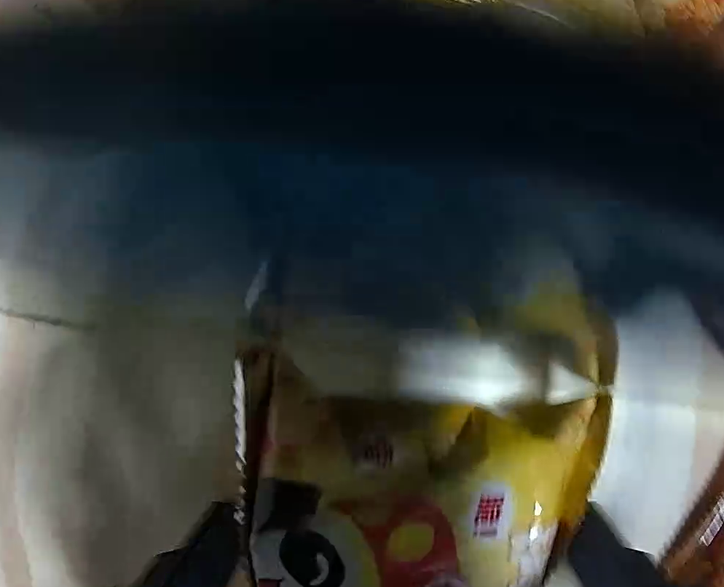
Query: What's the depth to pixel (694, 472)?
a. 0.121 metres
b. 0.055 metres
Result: a. 0.121 metres
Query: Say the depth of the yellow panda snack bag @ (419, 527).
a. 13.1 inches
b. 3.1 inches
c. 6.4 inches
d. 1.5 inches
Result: b. 3.1 inches
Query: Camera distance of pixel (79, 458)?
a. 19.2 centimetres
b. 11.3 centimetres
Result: b. 11.3 centimetres
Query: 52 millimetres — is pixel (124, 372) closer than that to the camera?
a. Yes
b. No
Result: b. No
